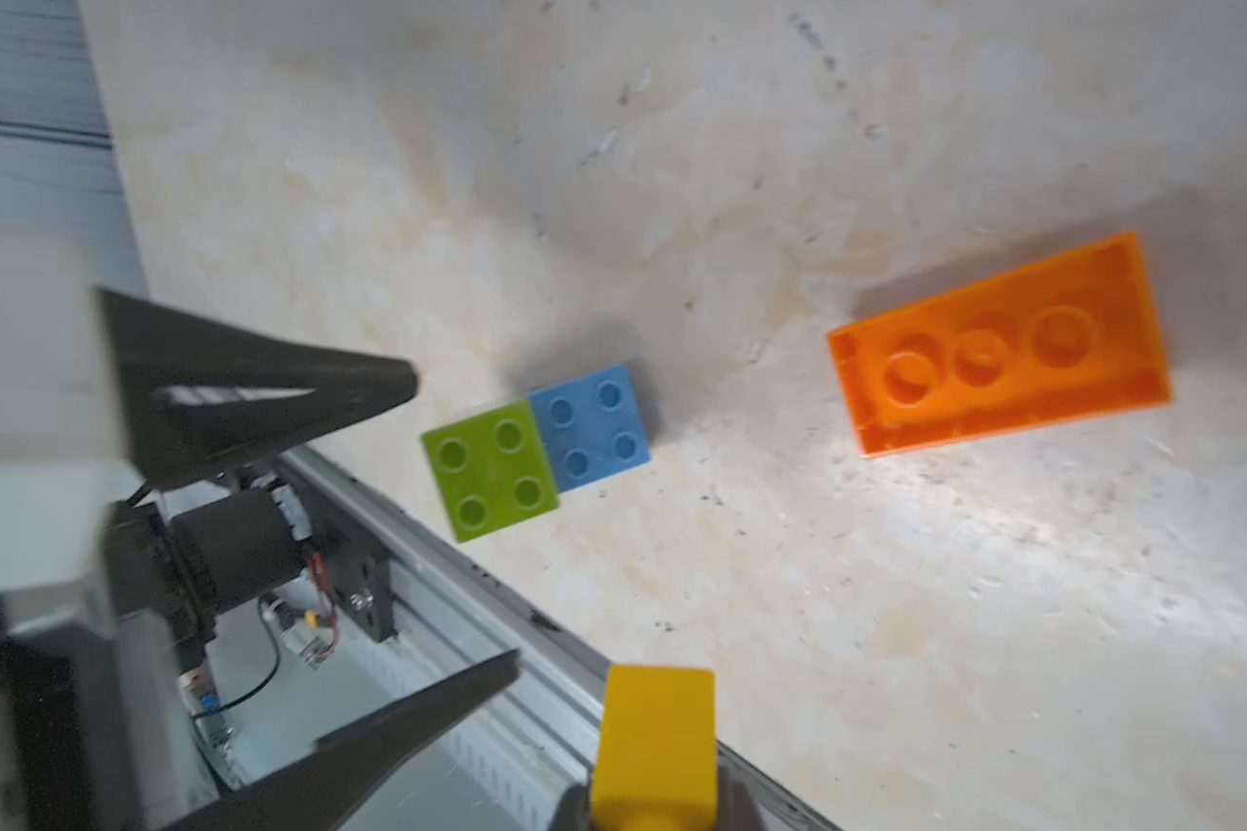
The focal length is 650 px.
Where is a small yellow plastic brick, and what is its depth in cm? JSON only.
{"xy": [657, 750], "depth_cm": 8.2}
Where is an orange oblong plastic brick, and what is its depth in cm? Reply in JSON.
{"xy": [1030, 350], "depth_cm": 13.7}
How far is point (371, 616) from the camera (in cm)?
38.9
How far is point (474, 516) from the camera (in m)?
0.190
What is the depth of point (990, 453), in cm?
15.8
